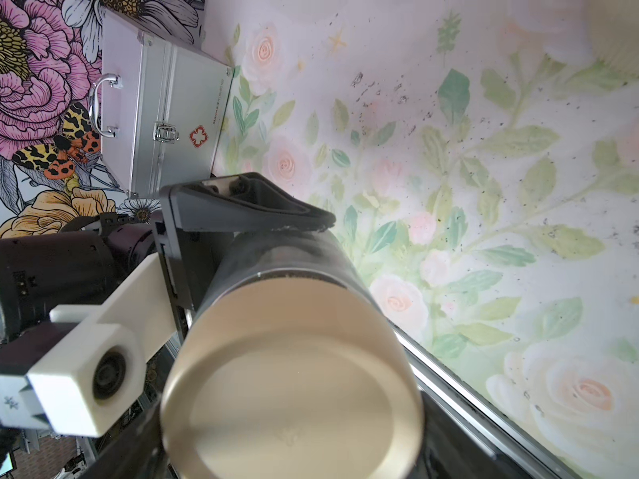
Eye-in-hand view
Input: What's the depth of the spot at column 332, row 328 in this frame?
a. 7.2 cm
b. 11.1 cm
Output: a
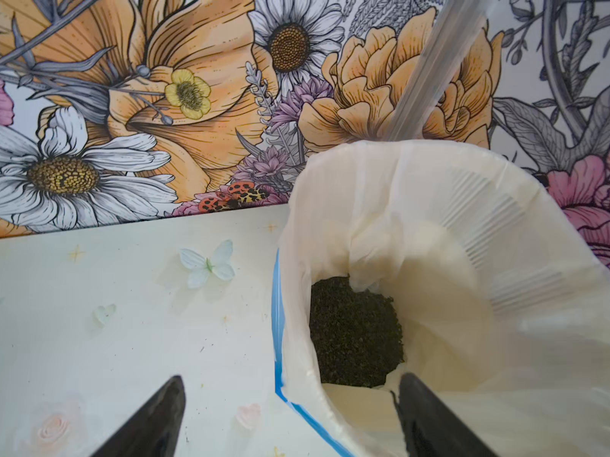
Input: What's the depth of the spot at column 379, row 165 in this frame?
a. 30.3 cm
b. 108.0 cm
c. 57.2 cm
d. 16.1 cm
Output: a
